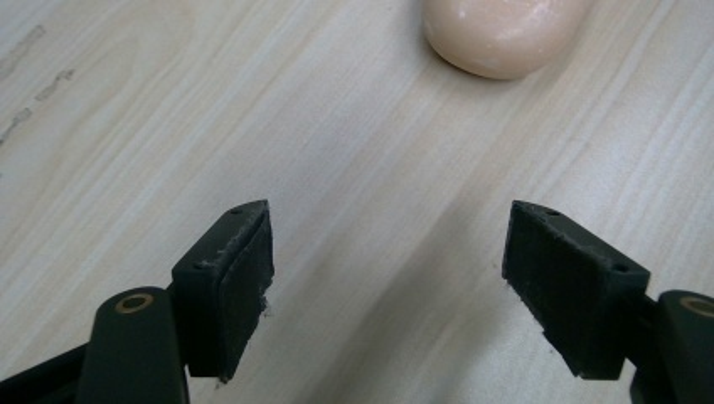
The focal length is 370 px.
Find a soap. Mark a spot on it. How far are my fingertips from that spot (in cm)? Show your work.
Where the fingertips would meet: at (388, 226), depth ≈ 11.4 cm
Soap: at (500, 34), depth ≈ 12.0 cm
Forward = object depth − fingertip depth = 12.0 − 11.4 = 0.6 cm
Right of the fingertips ≈ 3.8 cm
Down from the fingertips ≈ -6.3 cm
Straight-line distance = √(forward² + right² + down²) = √(0.6² + 3.8² + (-6.3)²) = 7.4 cm
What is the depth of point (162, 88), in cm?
14.9
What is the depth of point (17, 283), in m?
0.136
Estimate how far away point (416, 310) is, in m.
0.127
